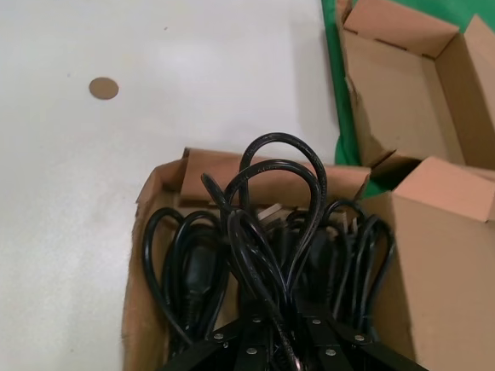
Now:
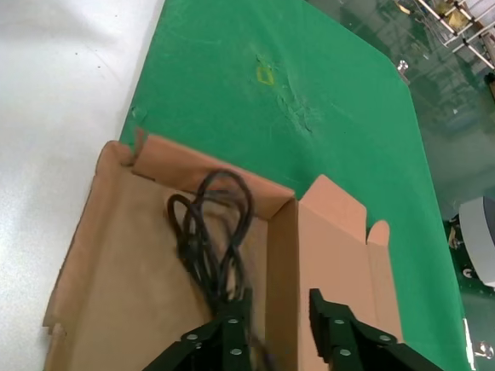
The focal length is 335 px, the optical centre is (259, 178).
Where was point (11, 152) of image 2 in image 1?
[272, 20]
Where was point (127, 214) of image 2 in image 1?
[348, 54]
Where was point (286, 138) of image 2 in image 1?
[428, 4]
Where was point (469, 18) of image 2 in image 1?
out of view
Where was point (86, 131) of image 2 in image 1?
[303, 6]
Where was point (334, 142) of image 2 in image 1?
[464, 5]
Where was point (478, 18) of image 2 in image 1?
out of view
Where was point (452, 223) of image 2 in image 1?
out of view
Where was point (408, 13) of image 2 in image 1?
out of view
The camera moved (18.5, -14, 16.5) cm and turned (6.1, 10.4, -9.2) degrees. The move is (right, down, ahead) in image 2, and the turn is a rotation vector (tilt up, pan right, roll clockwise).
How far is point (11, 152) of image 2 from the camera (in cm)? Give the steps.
In image 1: (272, 20)
Lens distortion: small
Corrected for the turn = (272, 20) rotated by (-6.1, -10.4, 9.2) degrees = (233, 60)
Shift in x = 233 - 11 = 222 px
Pixels from centre = 233 - 259 = -26 px
Depth = (focal length * move right - pixels from centre * move ahead) / shift = (335 * 18.5 - (-26) * 16.5) / 222 = (6197.5 - (-429)) / 222 = 6626.5 / 222 = 29.8 cm
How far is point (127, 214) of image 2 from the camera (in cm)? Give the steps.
In image 1: (348, 54)
Lens distortion: small
Corrected for the turn = (348, 54) rotated by (-6.1, -10.4, 9.2) degrees = (298, 107)
Shift in x = 298 - 127 = 171 px
Pixels from centre = 298 - 259 = 39 px
Depth = (focal length * move right - pixels from centre * move ahead) / shift = (335 * 18.5 - 39 * 16.5) / 171 = (6197.5 - 643.5) / 171 = 5554 / 171 = 32.5 cm
